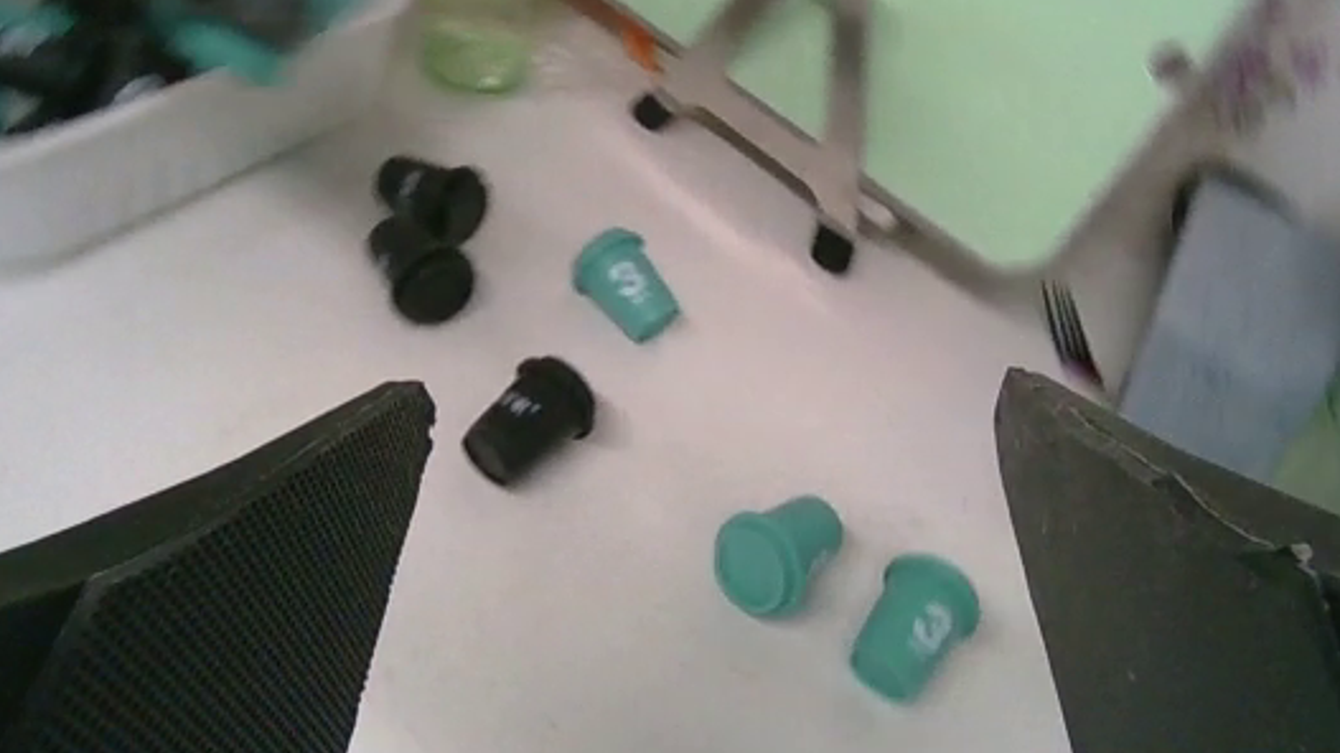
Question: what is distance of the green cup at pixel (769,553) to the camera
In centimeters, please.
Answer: 33.4 cm from the camera.

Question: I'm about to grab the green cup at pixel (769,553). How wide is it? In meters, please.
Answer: Looks like 0.045 m.

